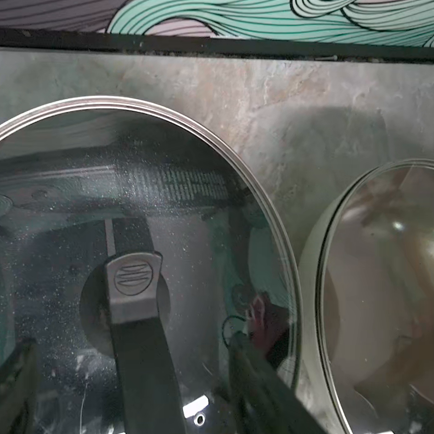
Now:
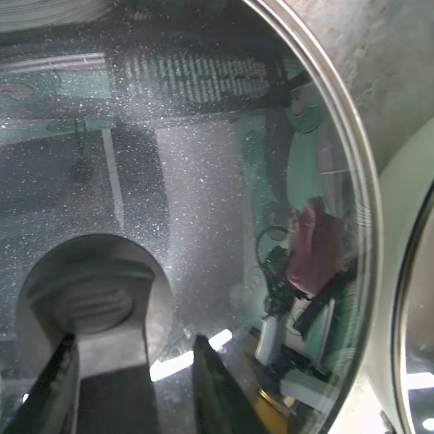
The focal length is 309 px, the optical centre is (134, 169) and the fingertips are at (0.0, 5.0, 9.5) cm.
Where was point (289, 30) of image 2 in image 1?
[228, 155]
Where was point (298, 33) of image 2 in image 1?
[229, 153]
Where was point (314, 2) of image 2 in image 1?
[247, 137]
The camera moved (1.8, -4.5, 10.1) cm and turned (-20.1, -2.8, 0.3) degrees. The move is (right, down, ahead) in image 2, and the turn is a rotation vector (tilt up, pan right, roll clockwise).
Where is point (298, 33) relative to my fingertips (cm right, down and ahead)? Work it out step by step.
Same point in image 1: (229, 153)
Lens distortion: small
Corrected for the turn = (229, 153) rotated by (20.1, 2.8, -0.3) degrees = (255, 35)
Disparity in x = 255 - 298 = -43 px
Pixels from centre = 255 - 134 = 121 px
Depth = (focal length * move right - pixels from centre * move ahead) / disparity = (309 * 1.8 - 121 * 10.1) / (-43) = (556.2 - 1222.1) / (-43) = -665.9 / (-43) = 15.5 cm
Right of the camera ~ 8.3 cm
Down from the camera ~ -6.4 cm
Offset = (right, down, depth) - fingertips = (8.3, -6.4, 15.5) - (0.0, 5.0, 9.5) = (8.3, -11.4, 6.0) cm
Between the fingers? no
